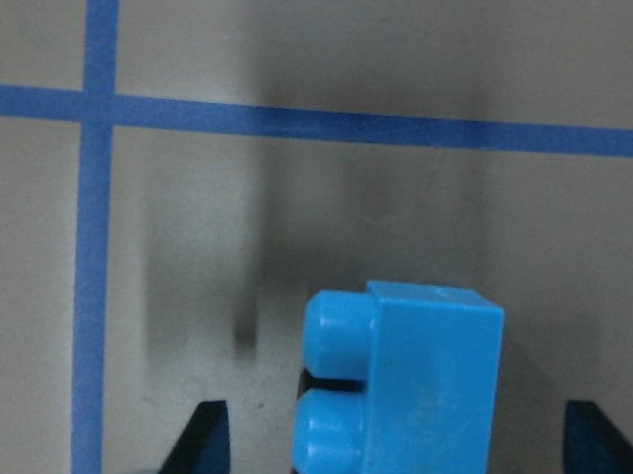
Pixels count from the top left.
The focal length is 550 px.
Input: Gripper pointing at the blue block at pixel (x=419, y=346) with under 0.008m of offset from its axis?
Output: Nope
